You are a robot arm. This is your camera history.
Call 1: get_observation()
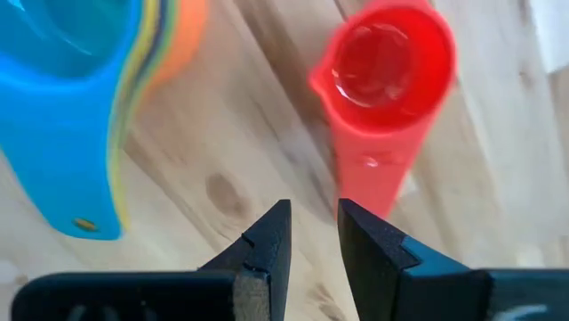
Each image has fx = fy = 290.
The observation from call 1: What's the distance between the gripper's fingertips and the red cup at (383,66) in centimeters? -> 8.6 cm
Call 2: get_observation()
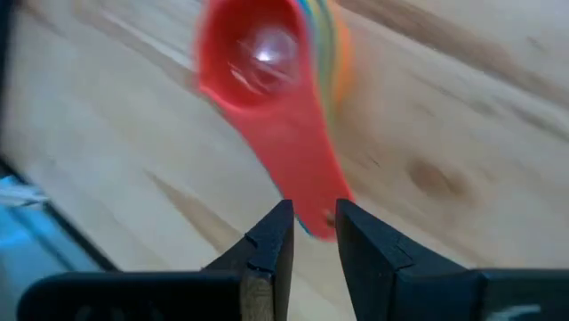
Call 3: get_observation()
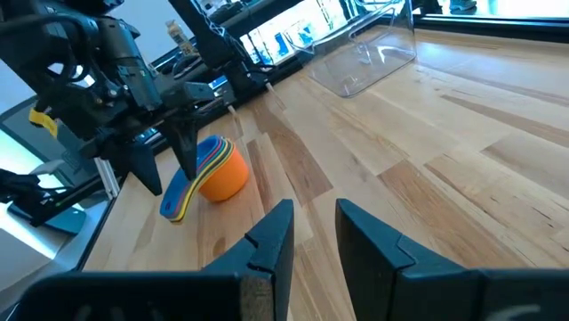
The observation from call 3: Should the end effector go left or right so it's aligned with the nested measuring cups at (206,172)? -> left
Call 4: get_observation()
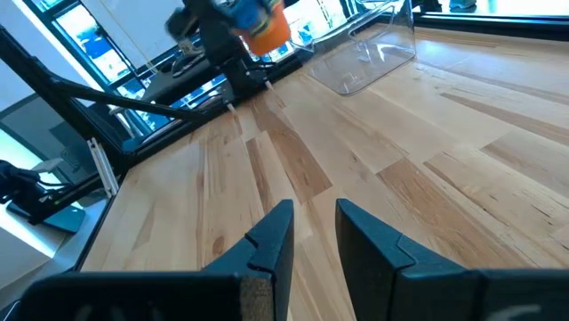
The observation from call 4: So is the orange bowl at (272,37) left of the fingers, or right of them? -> left
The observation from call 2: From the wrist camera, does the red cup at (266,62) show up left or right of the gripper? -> left
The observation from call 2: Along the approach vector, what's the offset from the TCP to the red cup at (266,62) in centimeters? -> 5.9 cm
